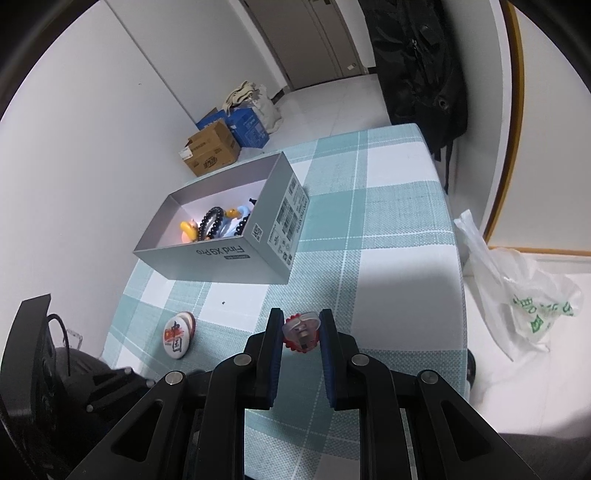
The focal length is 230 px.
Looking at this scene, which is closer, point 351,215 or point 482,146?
point 351,215

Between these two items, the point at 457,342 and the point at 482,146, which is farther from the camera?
the point at 482,146

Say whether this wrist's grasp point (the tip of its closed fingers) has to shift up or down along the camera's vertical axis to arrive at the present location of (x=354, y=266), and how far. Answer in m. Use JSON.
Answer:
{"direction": "up", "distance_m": 0.029}

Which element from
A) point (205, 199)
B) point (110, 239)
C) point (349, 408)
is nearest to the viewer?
point (349, 408)

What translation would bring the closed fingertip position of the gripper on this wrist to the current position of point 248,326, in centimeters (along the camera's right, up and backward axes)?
(-4.4, -1.9, -4.2)

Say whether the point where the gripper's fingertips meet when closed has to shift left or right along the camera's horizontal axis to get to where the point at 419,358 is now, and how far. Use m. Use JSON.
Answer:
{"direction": "right", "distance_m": 0.067}

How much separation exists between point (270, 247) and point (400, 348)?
10.9cm

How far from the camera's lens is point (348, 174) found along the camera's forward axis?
0.746 ft

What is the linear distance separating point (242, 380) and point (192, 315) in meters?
0.161

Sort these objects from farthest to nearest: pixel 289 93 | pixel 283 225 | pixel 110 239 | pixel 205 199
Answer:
pixel 289 93
pixel 110 239
pixel 205 199
pixel 283 225

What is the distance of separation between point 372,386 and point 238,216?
231mm

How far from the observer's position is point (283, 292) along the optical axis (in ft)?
0.580

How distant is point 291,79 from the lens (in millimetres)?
1924

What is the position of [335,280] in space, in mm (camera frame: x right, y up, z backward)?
(24, -17, -165)

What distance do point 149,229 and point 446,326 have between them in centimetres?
30.9

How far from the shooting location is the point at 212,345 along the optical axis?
17.3 centimetres

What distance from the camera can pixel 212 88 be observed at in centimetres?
120.2

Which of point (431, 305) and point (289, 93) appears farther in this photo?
point (289, 93)

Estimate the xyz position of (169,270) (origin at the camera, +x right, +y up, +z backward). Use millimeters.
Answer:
(-147, -16, -221)

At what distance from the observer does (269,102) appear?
4.427ft

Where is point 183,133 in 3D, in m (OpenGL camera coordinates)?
(-0.700, 0.723, -1.061)

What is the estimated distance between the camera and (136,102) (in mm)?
730

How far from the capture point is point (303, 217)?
0.695 ft

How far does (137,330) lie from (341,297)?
260 mm

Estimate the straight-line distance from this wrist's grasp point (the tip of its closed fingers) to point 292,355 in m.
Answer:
0.035

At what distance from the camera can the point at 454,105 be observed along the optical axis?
269mm

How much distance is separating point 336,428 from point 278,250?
130 millimetres
